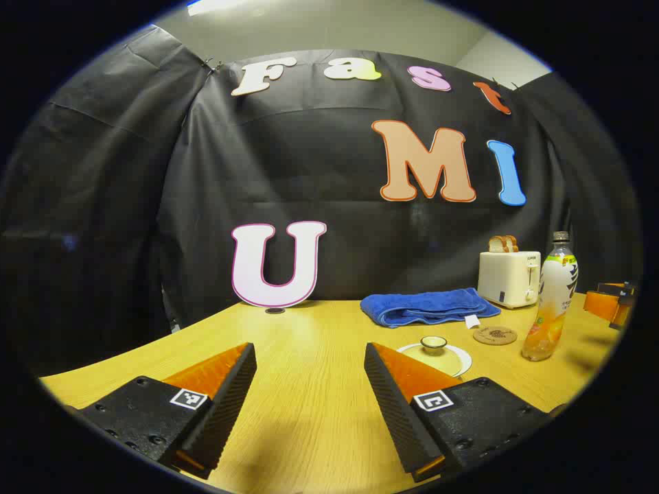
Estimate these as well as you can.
Q1. What's the z-distance of the surface at (425, 330) from the camera?
A1. The camera sees the surface at (425, 330) at a depth of 374 mm.

Q2. For the log: distance between the surface at (302, 359) and the towel near (427, 307)?
A2. The towel near (427, 307) lies at a distance from the surface at (302, 359) of about 320 mm.

Q3. Depth of the towel near (427, 307) from the viewer?
A3. The z-distance from the camera to the towel near (427, 307) is 456 mm.

Q4. From the surface at (412, 273), how far is the surface at (425, 330)?
A4. Between the surface at (412, 273) and the surface at (425, 330), the distance is 284 mm.

Q5. Can you tell if the surface at (302, 359) is more than 120 mm away from the camera? (Y/N)
A5. Y

Q6. For this image, determine the depth of the surface at (412, 273).
A6. The camera is separated from the surface at (412, 273) by 635 mm.

Q7. Is the surface at (313, 256) at less than 270 mm from the camera? (Y/N)
A7. N

